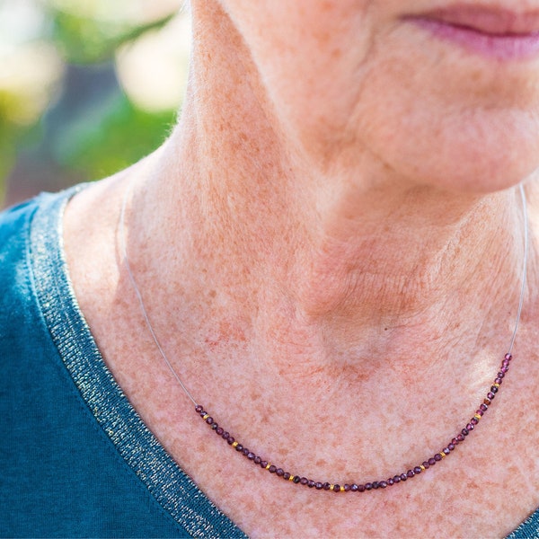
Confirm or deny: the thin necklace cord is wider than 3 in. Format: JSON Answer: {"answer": true}
